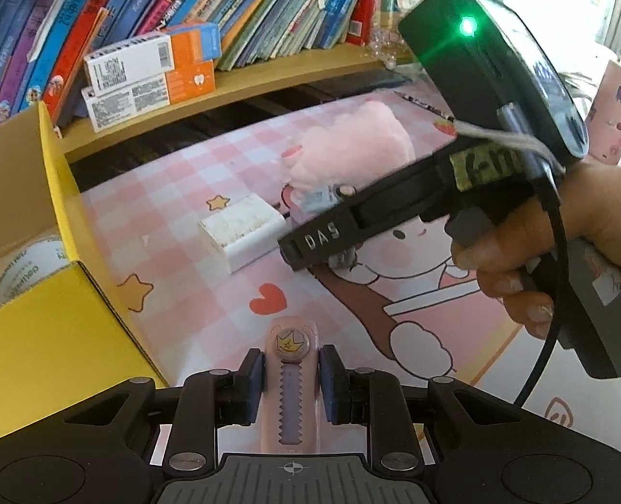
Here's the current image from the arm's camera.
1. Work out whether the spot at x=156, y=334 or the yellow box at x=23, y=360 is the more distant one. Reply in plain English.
That's the spot at x=156, y=334.
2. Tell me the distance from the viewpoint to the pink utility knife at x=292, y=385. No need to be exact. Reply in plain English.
That's 130 millimeters.
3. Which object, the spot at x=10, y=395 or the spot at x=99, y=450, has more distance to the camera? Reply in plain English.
The spot at x=10, y=395, by depth.
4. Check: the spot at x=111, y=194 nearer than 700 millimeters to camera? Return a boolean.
true
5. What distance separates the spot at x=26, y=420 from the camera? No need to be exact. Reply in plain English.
Roughly 118 millimeters from the viewpoint.
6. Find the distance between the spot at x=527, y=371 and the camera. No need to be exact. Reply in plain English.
That's 204 millimeters.
